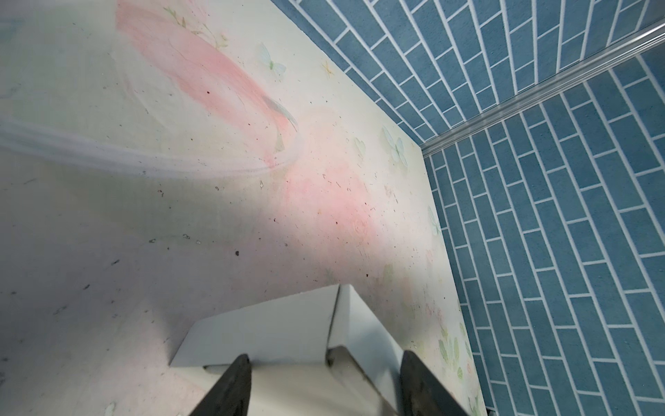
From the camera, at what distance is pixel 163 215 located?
0.169 m

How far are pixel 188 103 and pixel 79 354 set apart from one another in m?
0.184

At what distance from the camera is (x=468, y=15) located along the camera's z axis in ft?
1.414

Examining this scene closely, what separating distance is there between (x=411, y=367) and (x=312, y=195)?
23.6 centimetres

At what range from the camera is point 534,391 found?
0.568 metres

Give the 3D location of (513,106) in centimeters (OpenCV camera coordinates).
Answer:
(53.4, -31.8, 65.5)

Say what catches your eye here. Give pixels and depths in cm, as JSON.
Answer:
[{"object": "box", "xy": [274, 328], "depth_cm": 9.8}]

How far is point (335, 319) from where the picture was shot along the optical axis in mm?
78

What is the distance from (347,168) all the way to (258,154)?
0.168 meters

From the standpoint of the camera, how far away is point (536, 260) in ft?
1.945

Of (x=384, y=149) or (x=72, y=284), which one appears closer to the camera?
(x=72, y=284)

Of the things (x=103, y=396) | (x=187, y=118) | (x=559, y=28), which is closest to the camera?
(x=103, y=396)

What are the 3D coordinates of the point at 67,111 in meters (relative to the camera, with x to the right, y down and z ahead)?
(-0.159, -0.068, 0.146)

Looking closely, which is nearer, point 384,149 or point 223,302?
point 223,302

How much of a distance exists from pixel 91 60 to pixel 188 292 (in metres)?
0.165

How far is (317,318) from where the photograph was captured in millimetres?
84

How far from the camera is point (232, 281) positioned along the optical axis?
19.3cm

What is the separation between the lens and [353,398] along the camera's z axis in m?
0.078
